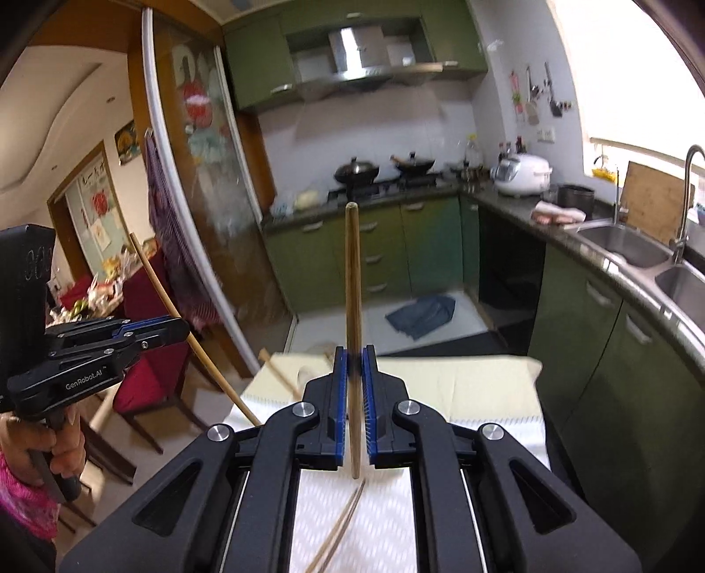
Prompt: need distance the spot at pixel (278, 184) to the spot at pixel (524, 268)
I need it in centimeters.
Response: Around 185.1 centimeters

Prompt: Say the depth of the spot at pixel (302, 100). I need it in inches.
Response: Around 66.0 inches

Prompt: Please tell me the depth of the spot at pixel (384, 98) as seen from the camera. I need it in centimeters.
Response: Around 170.8 centimeters

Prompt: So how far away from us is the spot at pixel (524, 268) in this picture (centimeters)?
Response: Around 98.0 centimeters

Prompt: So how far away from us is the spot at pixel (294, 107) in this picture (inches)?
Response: Around 68.1 inches

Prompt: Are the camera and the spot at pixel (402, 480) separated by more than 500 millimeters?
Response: No

